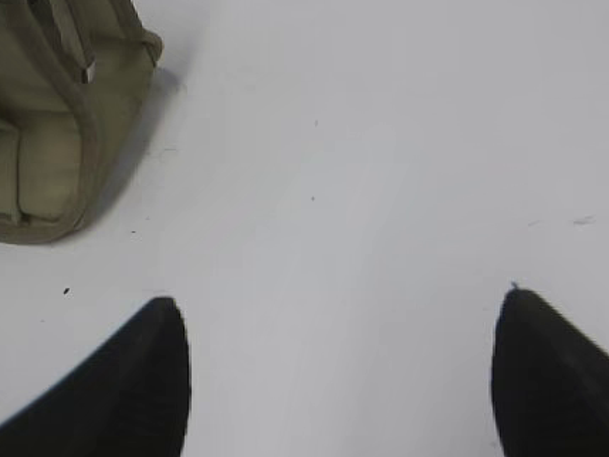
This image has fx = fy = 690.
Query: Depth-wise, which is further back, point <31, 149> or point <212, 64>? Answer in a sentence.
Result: Point <212, 64>, it's more distant.
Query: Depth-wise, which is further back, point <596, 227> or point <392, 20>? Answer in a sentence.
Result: Point <392, 20>, it's more distant.
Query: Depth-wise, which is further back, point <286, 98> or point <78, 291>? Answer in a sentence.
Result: Point <286, 98>, it's more distant.
